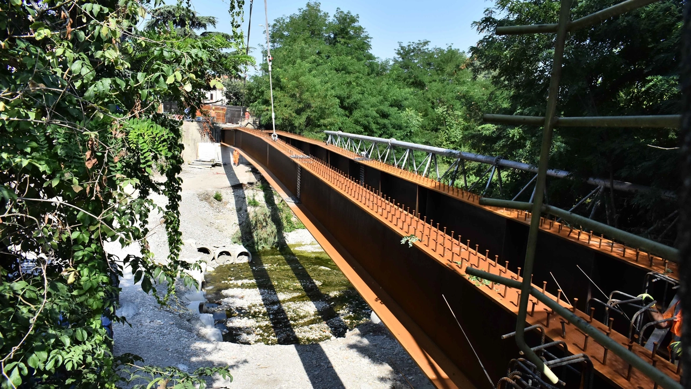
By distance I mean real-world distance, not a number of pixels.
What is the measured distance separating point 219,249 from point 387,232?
53.4ft

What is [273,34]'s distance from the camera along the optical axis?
46938 millimetres

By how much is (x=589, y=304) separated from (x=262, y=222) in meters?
20.0

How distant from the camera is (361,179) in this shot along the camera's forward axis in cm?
1304

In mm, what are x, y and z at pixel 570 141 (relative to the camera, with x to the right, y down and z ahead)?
(4835, -1141, 9812)

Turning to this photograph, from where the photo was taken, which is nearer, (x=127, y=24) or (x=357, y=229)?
(x=127, y=24)

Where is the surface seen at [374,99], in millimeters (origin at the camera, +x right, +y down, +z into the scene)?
(2342, -7540, 36406)

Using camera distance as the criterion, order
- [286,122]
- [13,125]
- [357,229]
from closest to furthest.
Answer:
[13,125] < [357,229] < [286,122]

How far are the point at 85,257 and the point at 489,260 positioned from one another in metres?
3.73

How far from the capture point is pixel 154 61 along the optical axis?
3.35 m

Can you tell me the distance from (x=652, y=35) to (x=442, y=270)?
7.98 m

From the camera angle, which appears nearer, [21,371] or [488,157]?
[21,371]

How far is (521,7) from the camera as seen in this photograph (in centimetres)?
1211

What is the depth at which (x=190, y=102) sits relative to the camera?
4395 mm

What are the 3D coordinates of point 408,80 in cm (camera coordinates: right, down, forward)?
(676, -1211, 4875)

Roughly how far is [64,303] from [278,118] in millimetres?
30965

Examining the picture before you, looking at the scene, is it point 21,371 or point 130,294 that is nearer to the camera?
point 21,371

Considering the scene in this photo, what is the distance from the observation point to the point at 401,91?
39406mm

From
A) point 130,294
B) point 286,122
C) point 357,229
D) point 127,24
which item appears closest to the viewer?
point 127,24

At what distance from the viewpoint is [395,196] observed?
1118 centimetres

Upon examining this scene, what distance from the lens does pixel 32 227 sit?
10.4ft

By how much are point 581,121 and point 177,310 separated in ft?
43.9

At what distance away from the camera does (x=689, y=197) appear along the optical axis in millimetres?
533
